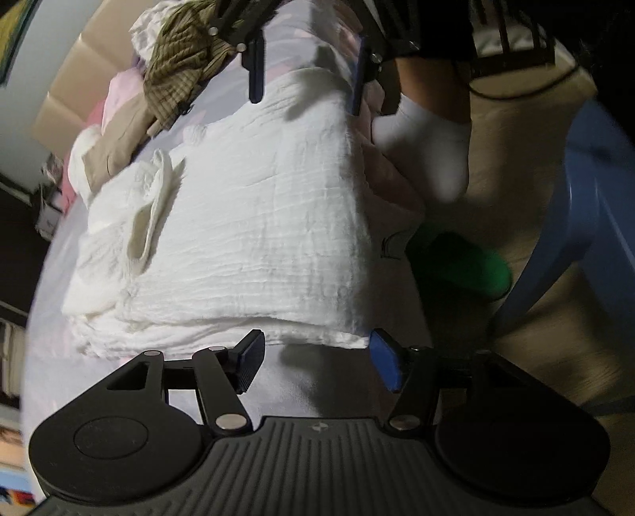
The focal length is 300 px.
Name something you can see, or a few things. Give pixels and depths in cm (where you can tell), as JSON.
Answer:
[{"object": "pale bedsheet", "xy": [91, 381]}, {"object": "green slipper", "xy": [460, 266], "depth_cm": 53.3}, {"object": "white crinkled garment", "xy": [246, 222], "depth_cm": 19.5}, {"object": "blue stool", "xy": [595, 218]}, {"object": "white sock", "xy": [428, 146], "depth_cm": 34.1}]

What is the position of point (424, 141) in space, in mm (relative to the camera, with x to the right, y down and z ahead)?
(137, -154, 340)

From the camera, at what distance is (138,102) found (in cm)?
48.8

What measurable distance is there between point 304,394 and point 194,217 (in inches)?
6.59

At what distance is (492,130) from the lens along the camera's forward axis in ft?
2.188

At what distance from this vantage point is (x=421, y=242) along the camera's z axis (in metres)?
0.540

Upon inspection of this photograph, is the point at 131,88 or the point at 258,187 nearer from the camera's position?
the point at 258,187

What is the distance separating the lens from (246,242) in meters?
0.185

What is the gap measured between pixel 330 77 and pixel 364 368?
265mm

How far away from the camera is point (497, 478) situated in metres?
0.036

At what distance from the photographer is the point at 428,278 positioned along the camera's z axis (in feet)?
1.857

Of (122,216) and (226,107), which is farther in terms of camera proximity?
(226,107)

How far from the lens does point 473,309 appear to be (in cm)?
53.6

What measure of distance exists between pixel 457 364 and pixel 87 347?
40.2 cm

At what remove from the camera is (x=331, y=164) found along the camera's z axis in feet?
0.670

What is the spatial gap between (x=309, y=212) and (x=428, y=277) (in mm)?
446

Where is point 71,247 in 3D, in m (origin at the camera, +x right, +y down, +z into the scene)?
(-0.738, -0.040, 0.645)

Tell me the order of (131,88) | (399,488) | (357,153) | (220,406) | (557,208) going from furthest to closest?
(131,88), (357,153), (557,208), (220,406), (399,488)
